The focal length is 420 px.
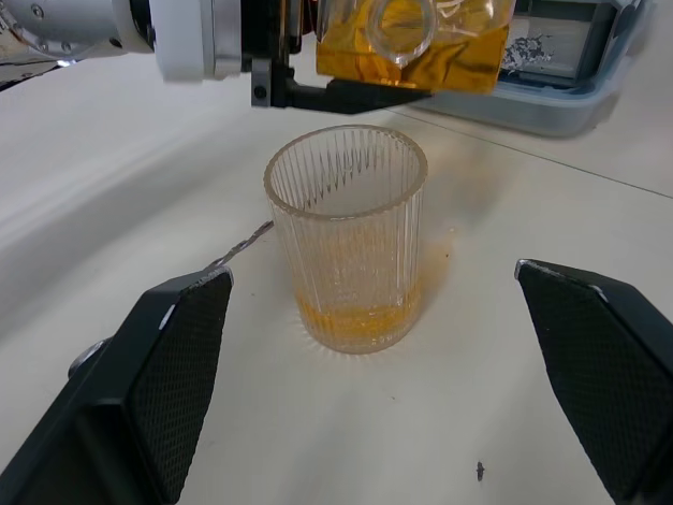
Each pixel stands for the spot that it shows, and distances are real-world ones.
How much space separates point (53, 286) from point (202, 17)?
198 mm

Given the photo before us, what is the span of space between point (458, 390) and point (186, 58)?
0.189 m

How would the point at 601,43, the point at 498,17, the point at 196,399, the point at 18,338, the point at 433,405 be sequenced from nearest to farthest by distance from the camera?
the point at 196,399, the point at 498,17, the point at 433,405, the point at 18,338, the point at 601,43

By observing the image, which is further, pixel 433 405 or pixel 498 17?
pixel 433 405

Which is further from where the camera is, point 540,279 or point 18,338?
point 18,338

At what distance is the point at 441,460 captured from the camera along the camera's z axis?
0.177 m

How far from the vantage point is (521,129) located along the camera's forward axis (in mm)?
337

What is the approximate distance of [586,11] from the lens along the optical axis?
0.945 feet

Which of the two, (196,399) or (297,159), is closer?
(196,399)

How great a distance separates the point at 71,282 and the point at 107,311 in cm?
4.3

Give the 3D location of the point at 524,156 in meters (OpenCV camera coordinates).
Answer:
(0.143, -0.073, 0.319)

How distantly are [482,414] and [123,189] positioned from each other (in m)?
0.302

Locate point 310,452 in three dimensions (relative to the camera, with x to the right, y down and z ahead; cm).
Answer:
(-1.1, 8.6, 18.3)

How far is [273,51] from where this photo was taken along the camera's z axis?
194 mm

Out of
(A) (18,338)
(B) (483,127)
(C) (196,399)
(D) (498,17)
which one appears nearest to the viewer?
(C) (196,399)

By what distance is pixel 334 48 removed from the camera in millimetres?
186

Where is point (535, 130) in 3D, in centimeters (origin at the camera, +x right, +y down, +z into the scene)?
(15.6, -9.6, 33.0)

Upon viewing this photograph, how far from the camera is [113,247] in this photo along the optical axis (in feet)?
0.941

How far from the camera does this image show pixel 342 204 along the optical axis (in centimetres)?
21.7

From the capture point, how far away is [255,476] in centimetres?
17.7

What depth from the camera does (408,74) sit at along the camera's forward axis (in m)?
0.182

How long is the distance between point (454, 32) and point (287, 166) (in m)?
0.087

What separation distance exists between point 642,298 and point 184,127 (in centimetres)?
39.7
